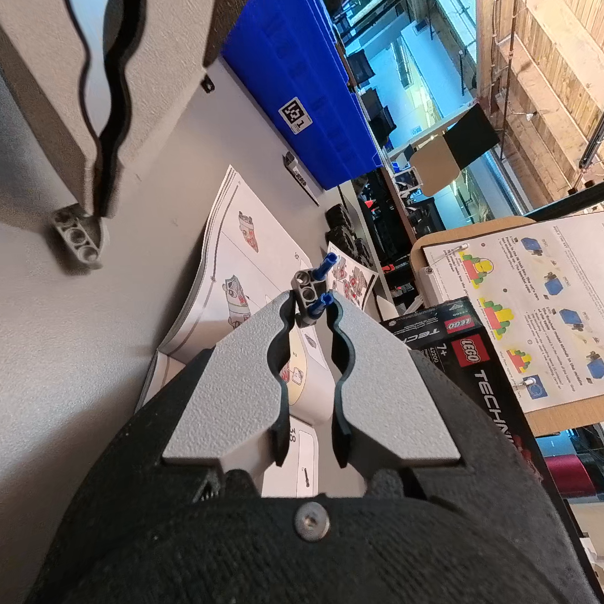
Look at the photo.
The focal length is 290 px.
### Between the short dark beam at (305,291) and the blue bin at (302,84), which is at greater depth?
blue bin

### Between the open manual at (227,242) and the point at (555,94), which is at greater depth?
point at (555,94)

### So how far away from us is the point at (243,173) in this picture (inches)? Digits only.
11.0

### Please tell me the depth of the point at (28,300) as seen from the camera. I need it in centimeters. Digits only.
10.2

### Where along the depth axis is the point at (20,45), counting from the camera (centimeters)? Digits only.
8.1

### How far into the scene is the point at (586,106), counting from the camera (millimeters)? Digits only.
4249

